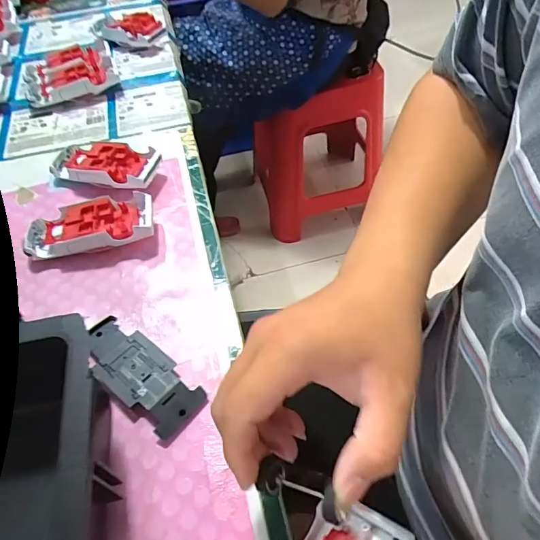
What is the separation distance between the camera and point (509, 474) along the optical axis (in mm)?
246

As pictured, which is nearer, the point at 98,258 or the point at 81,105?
the point at 98,258

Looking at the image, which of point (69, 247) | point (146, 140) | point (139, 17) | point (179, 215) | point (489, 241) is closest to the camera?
point (489, 241)

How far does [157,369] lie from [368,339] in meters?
0.202

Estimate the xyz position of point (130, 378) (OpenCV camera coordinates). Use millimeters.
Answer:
(-113, 88, 349)

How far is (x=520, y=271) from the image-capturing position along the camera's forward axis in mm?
228

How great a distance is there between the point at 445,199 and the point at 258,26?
75.4 cm

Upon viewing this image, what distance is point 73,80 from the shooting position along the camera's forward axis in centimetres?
58.4

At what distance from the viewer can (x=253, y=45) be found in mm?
900

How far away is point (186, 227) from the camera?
1.509 ft

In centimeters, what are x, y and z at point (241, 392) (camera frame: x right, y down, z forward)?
(-1.4, 6.0, 21.2)

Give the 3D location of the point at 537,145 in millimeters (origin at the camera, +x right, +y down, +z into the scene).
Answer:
(127, -59, 205)

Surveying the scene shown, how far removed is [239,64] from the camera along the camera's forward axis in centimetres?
91.6

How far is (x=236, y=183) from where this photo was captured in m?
1.498

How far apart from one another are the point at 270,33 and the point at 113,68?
16.26 inches

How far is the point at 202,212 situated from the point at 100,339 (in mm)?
172

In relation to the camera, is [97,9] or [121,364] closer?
[121,364]

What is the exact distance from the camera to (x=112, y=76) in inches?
23.26

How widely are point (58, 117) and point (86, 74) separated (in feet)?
0.237

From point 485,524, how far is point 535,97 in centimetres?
24.0

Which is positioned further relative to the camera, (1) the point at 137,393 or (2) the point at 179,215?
(2) the point at 179,215

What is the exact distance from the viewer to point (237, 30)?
90.3 centimetres

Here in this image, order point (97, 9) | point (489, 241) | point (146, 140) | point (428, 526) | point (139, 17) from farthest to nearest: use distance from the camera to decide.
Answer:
point (97, 9), point (139, 17), point (146, 140), point (428, 526), point (489, 241)
